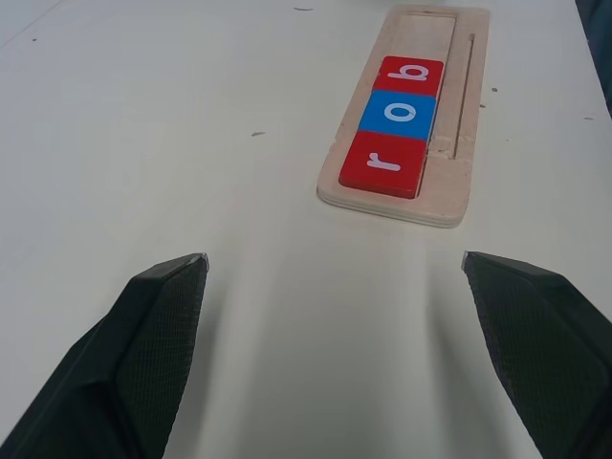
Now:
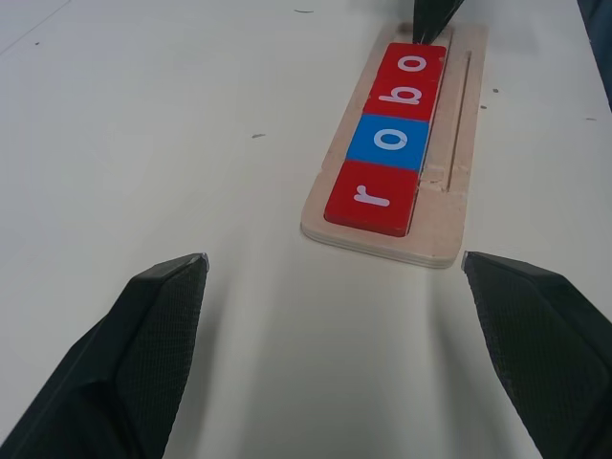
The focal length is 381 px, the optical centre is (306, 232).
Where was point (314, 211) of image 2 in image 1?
[329, 176]
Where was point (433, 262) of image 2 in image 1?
[442, 221]
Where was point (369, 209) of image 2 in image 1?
[381, 174]
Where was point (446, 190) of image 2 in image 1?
[452, 158]
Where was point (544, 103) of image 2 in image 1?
[544, 82]
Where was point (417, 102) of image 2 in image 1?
[424, 79]
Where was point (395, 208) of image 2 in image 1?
[405, 173]
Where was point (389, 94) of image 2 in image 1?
[398, 71]
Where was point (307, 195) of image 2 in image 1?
[321, 164]
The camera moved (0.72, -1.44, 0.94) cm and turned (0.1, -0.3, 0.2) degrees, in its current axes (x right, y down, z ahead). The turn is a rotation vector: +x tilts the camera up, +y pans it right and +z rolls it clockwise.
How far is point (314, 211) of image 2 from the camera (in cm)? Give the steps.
Match in image 1: (329, 176)
Lens distortion: small
With the camera's turn undone = (329, 176) rotated by (-0.1, 0.3, -0.2) degrees = (331, 177)
Disparity in y = 177 − 211 = -34 px
Pixels from centre = 177 − 232 = -55 px
Depth = (focal length × move down − pixels from centre × move ahead) / disparity = (381 × (-1.44) − (-55) × 0.94) / (-34) = (-548.64 − (-51.7)) / (-34) = -496.94 / (-34) = 14.6 cm
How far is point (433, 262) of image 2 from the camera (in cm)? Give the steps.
Match in image 1: (442, 221)
Lens distortion: small
With the camera's turn undone = (442, 221) rotated by (-0.1, 0.3, -0.2) degrees = (444, 221)
Disparity in y = 221 − 262 = -41 px
Pixels from centre = 221 − 232 = -11 px
Depth = (focal length × move down − pixels from centre × move ahead) / disparity = (381 × (-1.44) − (-11) × 0.94) / (-41) = (-548.64 − (-10.34)) / (-41) = -538.3 / (-41) = 13.1 cm
